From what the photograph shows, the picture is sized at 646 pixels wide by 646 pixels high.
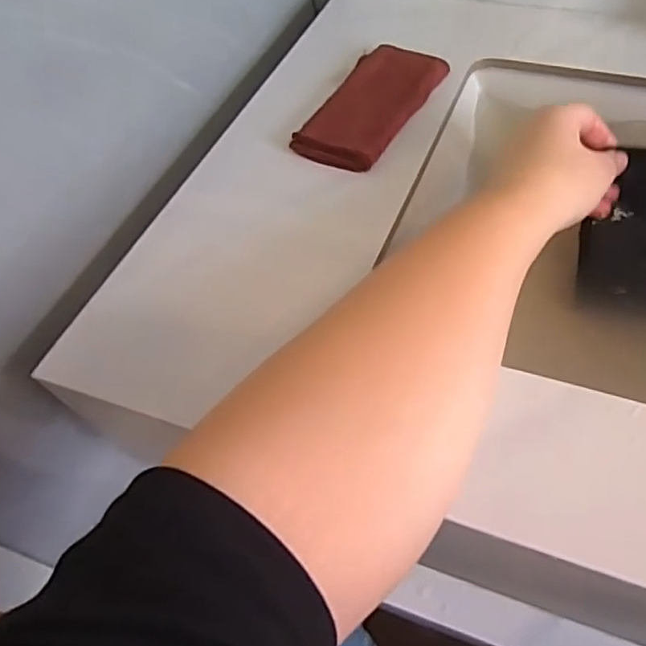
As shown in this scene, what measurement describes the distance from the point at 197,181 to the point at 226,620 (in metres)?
0.341

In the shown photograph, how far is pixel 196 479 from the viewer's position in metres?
0.279

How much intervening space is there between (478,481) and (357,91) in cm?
33.1

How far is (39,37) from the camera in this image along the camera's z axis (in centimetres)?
41.3

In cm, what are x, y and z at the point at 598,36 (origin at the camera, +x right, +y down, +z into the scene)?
(26.0, -27.0, 51.7)

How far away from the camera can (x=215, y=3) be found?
1.699 feet

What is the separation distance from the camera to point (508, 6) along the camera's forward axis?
0.568 meters

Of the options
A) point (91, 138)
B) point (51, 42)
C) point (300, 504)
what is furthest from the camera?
point (91, 138)

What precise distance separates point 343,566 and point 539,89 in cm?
44.3

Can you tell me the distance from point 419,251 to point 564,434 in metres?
0.128

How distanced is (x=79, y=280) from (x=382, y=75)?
11.46 inches

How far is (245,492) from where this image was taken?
0.272m

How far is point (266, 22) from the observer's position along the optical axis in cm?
59.6

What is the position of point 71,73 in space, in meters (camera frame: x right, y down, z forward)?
(-0.172, -0.174, 0.438)

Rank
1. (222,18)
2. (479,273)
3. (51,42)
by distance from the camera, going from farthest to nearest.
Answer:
(222,18) > (51,42) > (479,273)

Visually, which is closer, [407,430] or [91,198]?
[407,430]

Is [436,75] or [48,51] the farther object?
[436,75]

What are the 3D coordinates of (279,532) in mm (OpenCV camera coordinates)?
(-15, 82, 269)

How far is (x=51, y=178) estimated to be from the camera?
0.458 meters

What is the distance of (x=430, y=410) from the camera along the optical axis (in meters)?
0.301

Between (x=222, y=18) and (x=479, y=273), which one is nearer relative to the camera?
(x=479, y=273)

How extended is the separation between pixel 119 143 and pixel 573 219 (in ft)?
1.137

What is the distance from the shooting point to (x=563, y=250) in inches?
18.82
